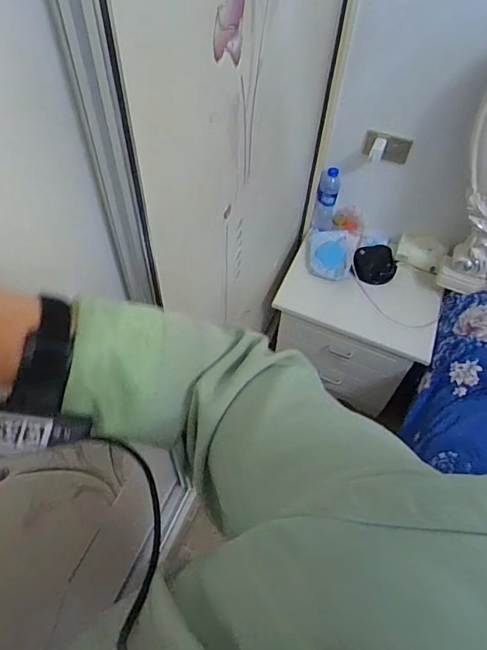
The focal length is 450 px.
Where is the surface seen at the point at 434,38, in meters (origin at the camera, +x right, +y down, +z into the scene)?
(0.483, -0.724, 1.077)

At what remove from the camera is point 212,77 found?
50.9 cm

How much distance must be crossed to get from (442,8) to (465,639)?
1317 mm

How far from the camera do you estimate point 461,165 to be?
3.619 ft

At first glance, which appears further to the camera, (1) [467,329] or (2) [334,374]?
(2) [334,374]

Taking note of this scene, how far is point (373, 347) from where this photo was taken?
4.339 ft

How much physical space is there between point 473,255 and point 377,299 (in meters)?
0.289

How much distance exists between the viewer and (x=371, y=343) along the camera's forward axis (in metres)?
1.317

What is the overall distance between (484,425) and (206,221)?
2.811ft

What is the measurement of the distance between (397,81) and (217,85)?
897 millimetres

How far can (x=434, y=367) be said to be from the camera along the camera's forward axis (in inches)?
49.51

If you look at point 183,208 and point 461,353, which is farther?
point 461,353

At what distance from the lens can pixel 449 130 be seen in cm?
108.8

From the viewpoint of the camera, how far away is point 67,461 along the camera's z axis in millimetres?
632

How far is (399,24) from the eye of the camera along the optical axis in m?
1.154

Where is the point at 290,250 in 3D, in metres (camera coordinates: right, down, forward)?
(0.160, -0.254, 1.499)

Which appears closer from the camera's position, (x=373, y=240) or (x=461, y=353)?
(x=461, y=353)

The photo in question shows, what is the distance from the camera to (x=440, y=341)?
1.275m

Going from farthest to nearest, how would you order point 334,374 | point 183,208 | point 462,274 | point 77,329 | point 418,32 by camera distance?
1. point 334,374
2. point 462,274
3. point 418,32
4. point 183,208
5. point 77,329

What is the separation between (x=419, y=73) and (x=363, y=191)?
15.38 inches

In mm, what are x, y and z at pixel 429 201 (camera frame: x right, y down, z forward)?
(532, -358, 1271)

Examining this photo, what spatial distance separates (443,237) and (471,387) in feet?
1.409

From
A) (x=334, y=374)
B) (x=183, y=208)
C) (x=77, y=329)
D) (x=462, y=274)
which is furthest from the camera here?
(x=334, y=374)
